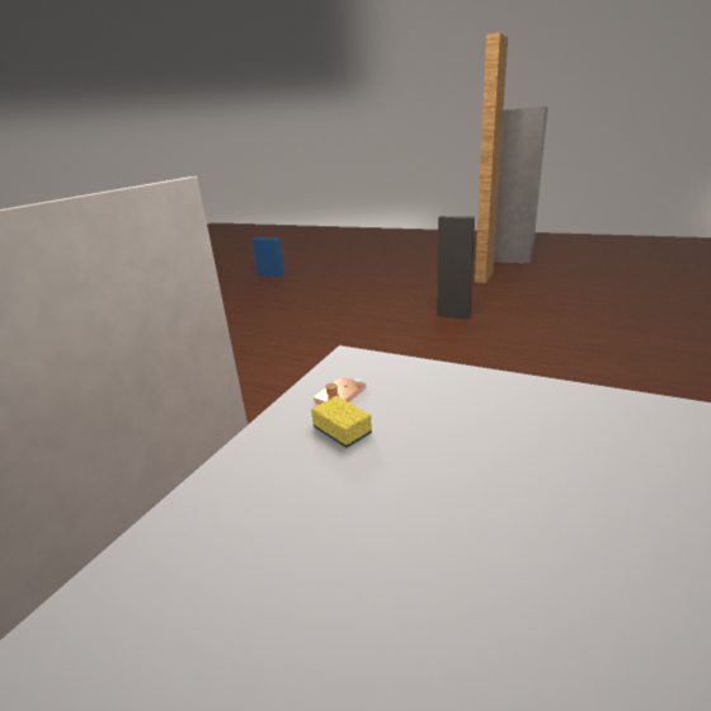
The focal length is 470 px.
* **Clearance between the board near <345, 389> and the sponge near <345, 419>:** 0.8 cm
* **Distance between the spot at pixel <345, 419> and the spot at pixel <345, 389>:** 14.3 cm
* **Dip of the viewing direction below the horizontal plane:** 26 degrees
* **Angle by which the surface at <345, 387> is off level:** 1 degree
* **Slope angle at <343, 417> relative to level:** 0 degrees
